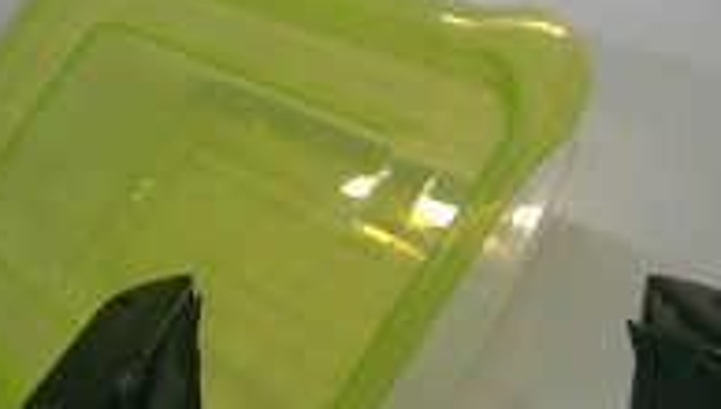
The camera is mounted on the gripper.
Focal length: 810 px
Estimate the camera's range to the spot at pixel <485, 399>. Report lengths in centimetres. Roughly is fine. Just the number. 16
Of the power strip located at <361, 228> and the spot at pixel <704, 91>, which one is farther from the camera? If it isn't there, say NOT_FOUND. NOT_FOUND
Locate the tub with one point. If it isn't there, say NOT_FOUND. <209, 217>
